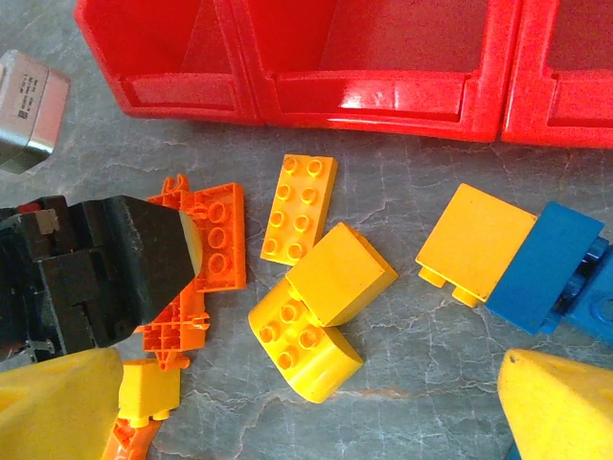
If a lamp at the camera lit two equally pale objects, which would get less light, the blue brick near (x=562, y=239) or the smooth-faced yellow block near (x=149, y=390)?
the smooth-faced yellow block

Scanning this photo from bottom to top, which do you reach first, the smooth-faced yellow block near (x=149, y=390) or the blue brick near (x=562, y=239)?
the smooth-faced yellow block

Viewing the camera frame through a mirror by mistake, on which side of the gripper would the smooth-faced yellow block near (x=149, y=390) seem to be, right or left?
right

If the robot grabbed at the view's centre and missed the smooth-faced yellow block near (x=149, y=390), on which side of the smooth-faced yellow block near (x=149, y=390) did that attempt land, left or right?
right

